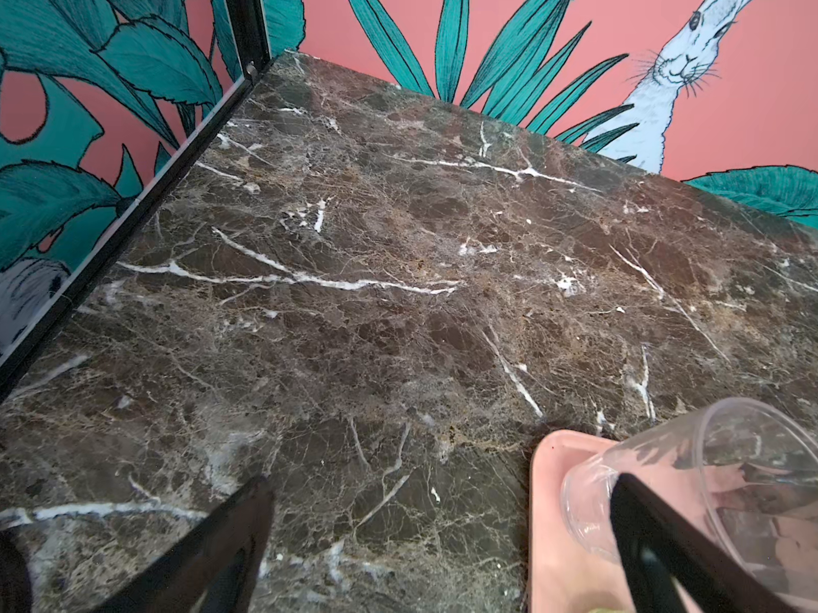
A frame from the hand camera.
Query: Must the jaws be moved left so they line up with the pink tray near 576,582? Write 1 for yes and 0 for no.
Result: 0
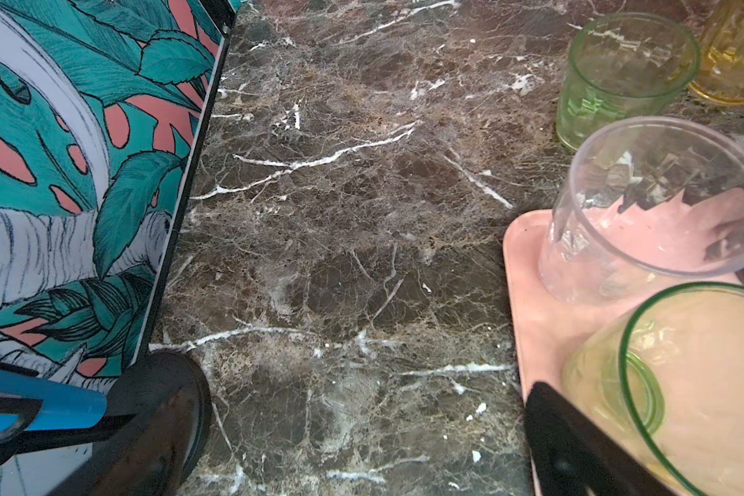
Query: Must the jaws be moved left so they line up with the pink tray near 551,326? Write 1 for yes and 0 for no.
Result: 0
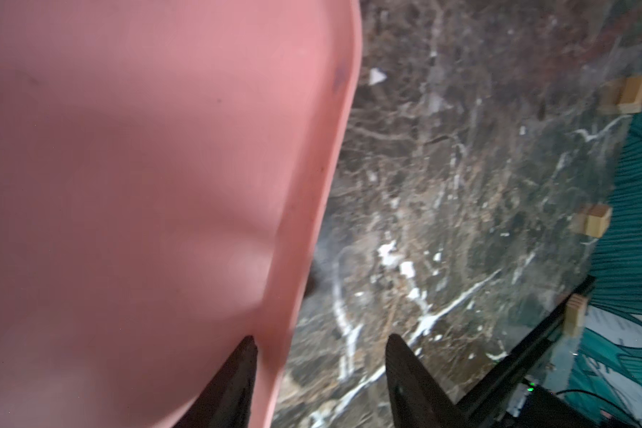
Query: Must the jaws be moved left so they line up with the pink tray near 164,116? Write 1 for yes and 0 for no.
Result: 1
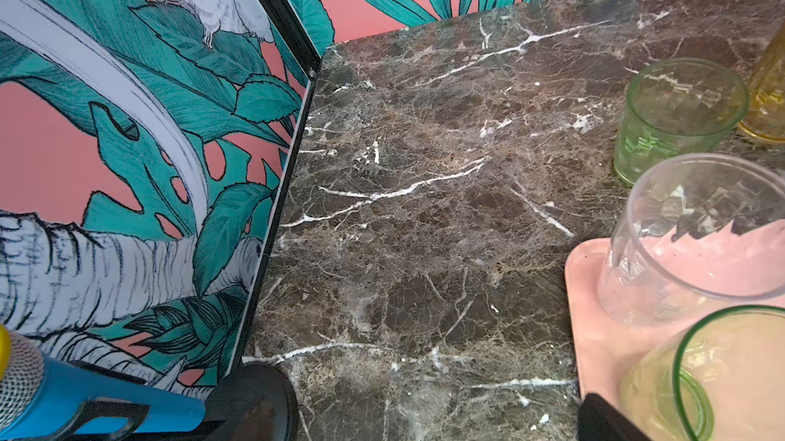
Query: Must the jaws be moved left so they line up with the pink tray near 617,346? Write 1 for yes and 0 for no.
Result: 0
